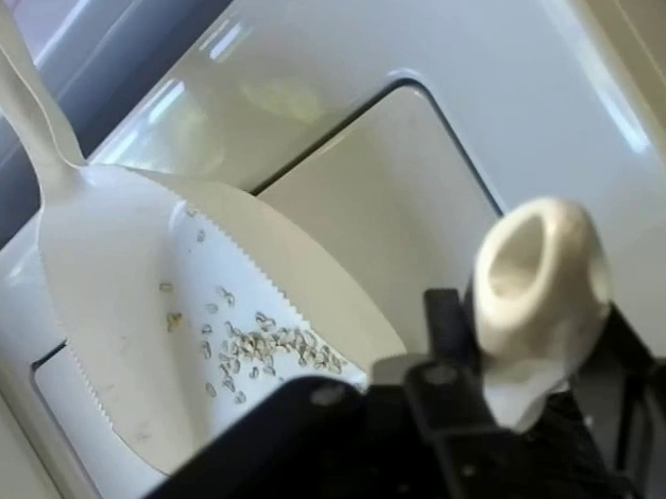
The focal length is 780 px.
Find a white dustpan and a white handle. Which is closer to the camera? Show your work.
White dustpan: at (189, 337), depth ~ 50.3 cm
White handle: at (543, 296), depth ~ 14.6 cm
Comparison: 14.6 < 50.3
Closer: white handle
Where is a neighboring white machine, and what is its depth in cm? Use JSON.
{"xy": [510, 39], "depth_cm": 33.5}
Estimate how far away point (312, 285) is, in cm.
38.8
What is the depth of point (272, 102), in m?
0.422
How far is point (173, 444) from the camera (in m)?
0.502
